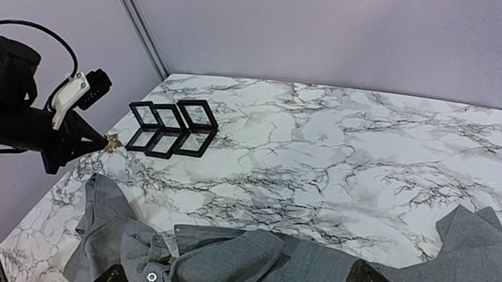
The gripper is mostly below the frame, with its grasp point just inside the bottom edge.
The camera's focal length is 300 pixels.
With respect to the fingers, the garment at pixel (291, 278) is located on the right.
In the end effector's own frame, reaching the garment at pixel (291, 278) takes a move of 6.9 cm right, 21.1 cm down and 15.4 cm forward.
